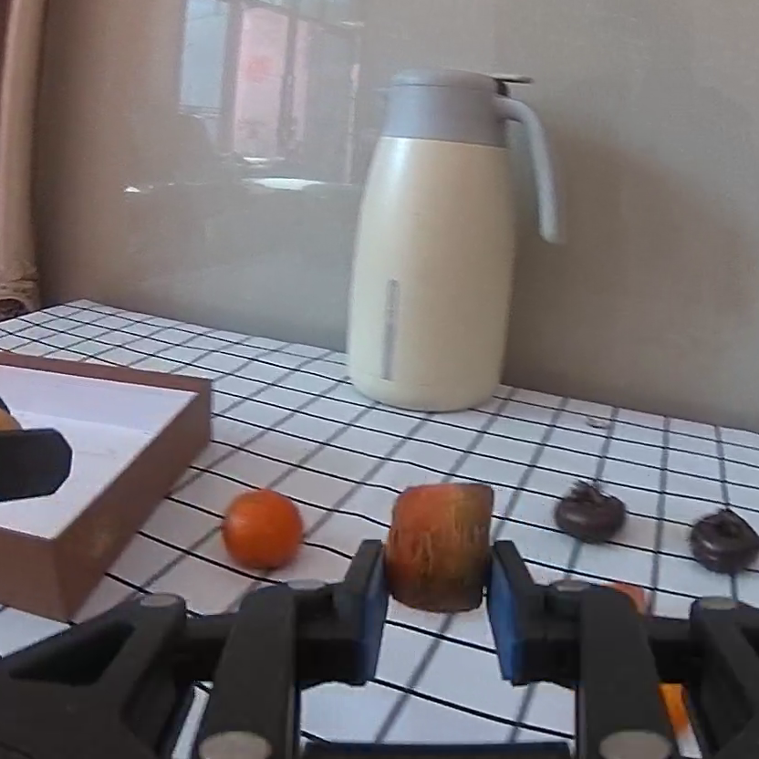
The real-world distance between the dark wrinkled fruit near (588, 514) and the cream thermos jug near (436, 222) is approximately twenty-five centimetres.
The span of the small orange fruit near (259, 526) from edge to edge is four centimetres.
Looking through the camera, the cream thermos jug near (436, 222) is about fifty-one centimetres away.
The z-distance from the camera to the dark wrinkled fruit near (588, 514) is thirty-eight centimetres.
